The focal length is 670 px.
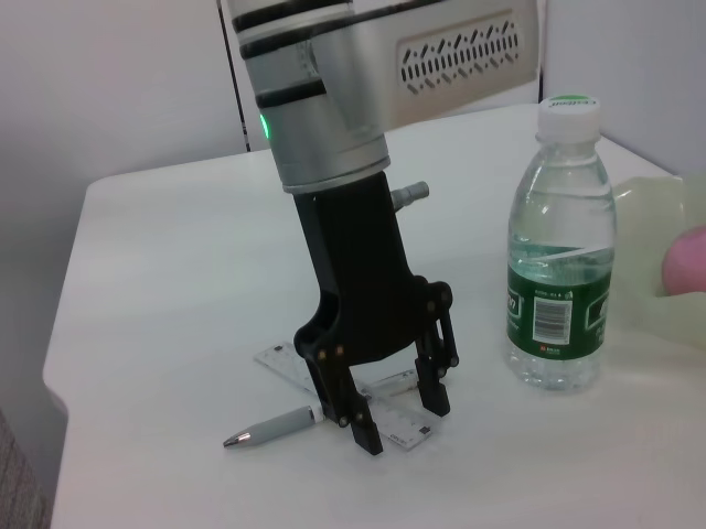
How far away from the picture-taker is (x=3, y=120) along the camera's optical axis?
0.77 meters

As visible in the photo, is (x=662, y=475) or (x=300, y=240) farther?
(x=300, y=240)

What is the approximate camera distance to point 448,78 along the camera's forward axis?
28.1 cm

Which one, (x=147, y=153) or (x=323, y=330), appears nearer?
(x=323, y=330)

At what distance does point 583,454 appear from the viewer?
1.229 feet

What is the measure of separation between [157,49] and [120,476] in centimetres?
57.5

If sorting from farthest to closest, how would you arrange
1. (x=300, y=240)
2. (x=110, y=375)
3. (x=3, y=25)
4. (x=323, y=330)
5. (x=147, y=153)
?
(x=147, y=153) > (x=3, y=25) > (x=300, y=240) > (x=110, y=375) > (x=323, y=330)

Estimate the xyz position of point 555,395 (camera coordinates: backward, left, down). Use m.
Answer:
(-0.418, -0.121, 0.080)

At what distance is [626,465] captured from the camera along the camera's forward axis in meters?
0.37

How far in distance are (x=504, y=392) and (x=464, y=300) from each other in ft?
0.36

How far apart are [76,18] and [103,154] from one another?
159 millimetres

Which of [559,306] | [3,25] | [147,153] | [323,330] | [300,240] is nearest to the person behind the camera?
[323,330]

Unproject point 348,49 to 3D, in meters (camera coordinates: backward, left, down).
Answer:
(-0.265, 0.005, -0.086)

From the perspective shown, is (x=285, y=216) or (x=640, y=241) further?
(x=285, y=216)

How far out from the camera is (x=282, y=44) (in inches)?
10.78

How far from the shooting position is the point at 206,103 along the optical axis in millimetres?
852

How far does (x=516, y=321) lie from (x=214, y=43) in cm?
58.3

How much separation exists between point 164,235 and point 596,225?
0.45 meters

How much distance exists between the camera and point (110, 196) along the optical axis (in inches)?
30.47

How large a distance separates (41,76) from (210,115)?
0.641ft

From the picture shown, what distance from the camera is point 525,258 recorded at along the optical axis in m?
0.38

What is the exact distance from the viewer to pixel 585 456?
0.37m

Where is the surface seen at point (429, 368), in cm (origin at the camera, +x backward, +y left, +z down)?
(-37.3, -3.9, 5.7)
